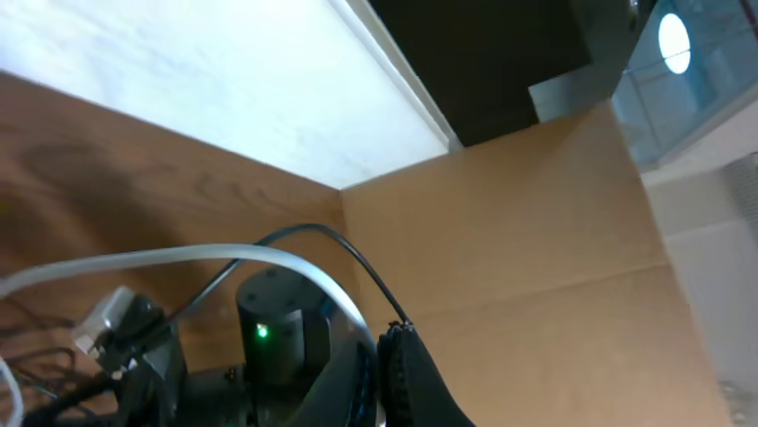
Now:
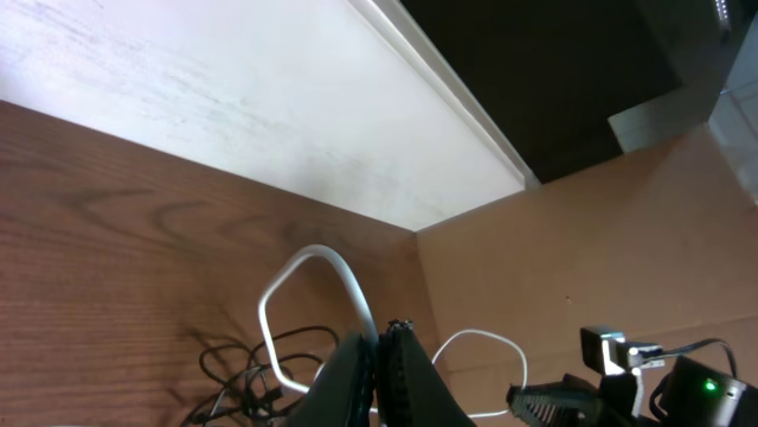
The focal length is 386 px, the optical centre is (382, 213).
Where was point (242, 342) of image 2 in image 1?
hidden
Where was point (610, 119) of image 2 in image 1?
[531, 88]
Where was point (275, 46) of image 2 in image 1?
out of view
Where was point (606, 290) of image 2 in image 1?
[514, 250]
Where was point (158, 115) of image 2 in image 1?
[21, 35]
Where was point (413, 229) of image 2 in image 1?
[338, 187]
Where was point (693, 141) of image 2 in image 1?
[598, 116]
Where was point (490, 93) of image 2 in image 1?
[419, 50]
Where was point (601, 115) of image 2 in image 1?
[523, 84]
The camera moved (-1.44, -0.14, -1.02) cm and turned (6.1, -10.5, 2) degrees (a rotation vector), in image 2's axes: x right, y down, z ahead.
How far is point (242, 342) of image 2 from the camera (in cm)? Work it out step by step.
Same point in image 1: hidden, so can't triangulate
Depth by eye ≈ 55.4 cm
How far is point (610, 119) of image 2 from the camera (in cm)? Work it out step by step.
Same point in image 1: (531, 88)
Lens distortion: small
Without the rotation = (531, 88) rotated by (-6.1, 10.5, -2) degrees = (609, 116)
Disparity in y = 116 − 119 = -3 px, too small to triangulate
Depth by eye ≈ 90.2 cm
